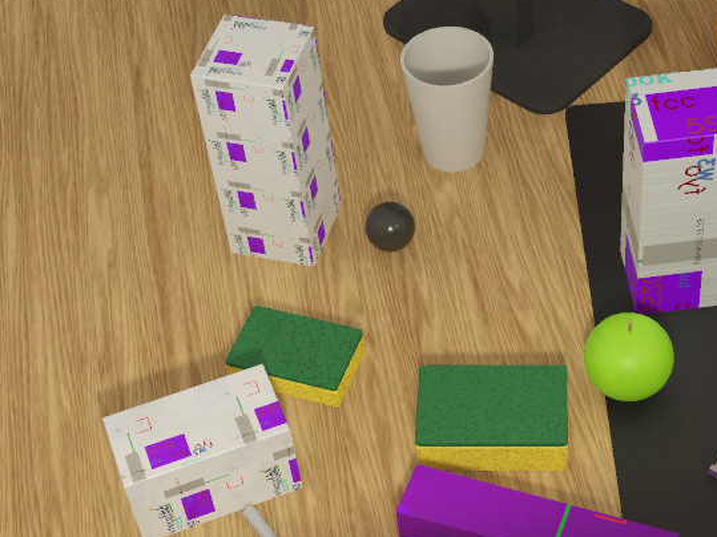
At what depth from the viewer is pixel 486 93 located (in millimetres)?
1378

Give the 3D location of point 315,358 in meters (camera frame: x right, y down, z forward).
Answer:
(-0.033, 0.070, 1.275)

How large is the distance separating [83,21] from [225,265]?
0.38 m

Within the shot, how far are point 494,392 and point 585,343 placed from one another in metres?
0.08

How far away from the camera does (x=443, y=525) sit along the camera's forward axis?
45.19 inches

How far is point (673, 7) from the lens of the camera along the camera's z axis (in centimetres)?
155.5

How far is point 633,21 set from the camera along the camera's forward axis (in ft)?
5.03

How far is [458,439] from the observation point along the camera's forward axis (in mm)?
1196

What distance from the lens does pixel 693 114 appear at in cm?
117.5

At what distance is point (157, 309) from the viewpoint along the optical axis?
4.467 feet

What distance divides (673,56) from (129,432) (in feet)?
2.12

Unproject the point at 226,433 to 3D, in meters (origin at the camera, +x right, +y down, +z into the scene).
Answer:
(-0.095, 0.119, 1.174)

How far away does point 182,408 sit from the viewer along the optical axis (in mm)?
1193
